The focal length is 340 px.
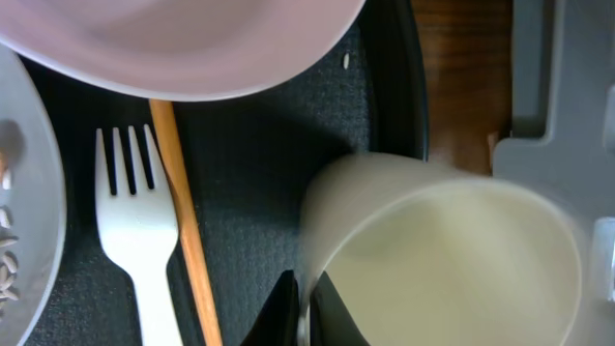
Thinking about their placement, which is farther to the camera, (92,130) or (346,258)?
(346,258)

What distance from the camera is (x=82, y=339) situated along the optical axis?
0.133 metres

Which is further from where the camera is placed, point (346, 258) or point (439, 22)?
point (439, 22)

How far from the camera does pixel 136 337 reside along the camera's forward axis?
0.466 feet

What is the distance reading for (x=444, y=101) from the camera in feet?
0.639

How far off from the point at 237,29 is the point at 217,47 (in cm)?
1.2

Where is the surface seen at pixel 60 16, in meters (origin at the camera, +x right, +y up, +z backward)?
(-0.072, 0.046, -0.097)

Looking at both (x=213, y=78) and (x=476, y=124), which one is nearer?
(x=213, y=78)

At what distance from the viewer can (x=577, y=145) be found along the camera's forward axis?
17.8 centimetres

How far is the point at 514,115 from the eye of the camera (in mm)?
216

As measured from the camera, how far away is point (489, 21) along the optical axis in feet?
0.645

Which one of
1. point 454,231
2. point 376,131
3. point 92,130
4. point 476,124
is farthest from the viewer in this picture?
point 476,124

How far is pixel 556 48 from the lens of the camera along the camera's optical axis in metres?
0.172

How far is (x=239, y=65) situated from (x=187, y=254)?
0.274 ft

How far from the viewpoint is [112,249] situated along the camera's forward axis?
12.2 cm

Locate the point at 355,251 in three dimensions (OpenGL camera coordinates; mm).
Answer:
(21, -34, -147)

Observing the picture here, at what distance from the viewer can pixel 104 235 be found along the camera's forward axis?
0.120 metres

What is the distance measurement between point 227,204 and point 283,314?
86mm

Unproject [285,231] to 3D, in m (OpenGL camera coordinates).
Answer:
(-0.011, -0.028, -0.163)

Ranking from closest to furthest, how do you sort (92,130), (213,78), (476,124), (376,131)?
(213,78), (92,130), (376,131), (476,124)

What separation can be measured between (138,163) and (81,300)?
2.35 inches

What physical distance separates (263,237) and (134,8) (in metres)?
0.104

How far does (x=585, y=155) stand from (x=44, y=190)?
9.53 inches
